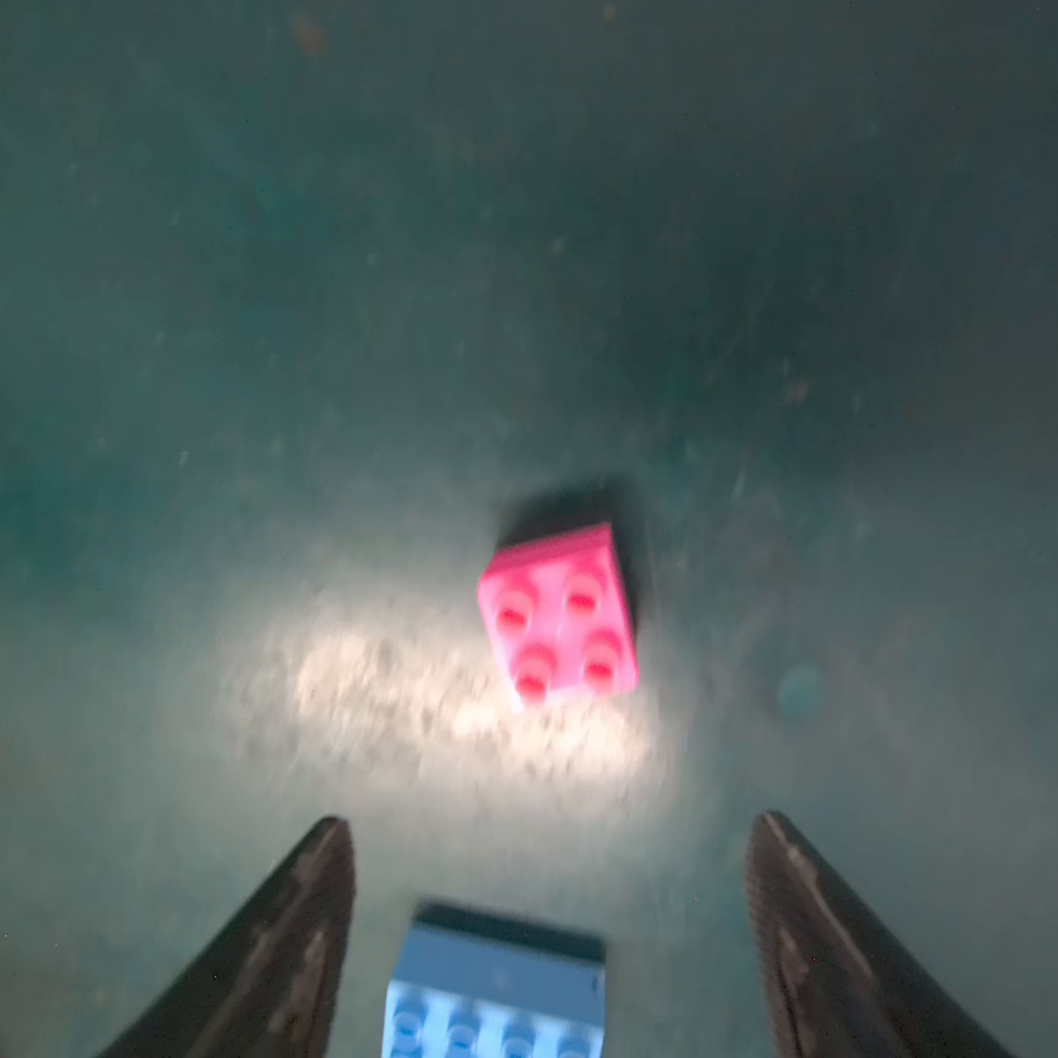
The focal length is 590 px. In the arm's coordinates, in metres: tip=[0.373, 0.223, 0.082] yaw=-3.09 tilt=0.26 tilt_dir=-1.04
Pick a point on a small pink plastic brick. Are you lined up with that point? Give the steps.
Small pink plastic brick: pixel (560, 614)
Spot straight below the gripper: (555, 704)
Offset right in the picture ≈ 0.000 m
Offset up in the picture ≈ 0.022 m
Picture right, in the arm's axes = (cos(yaw), sin(yaw)) = (cos(-3.09), sin(-3.09)) = (-0.999, -0.052)
Picture up, in the arm's axes = (-sin(yaw), cos(yaw)) = (0.052, -0.999)
Move = offset right · picture right + offset up · picture up = 0.000 · (-0.999, -0.052) + 0.022 · (0.052, -0.999) = (0.001, -0.022) m
Goal = tip + move = (0.373, 0.223) + (0.001, -0.022) = (0.374, 0.201) m
Distance to move = √(0.001² + (-0.022)²) = 0.022 m
Lined up (within 0.02 m)? 0.022 ≥ 0.02, so no
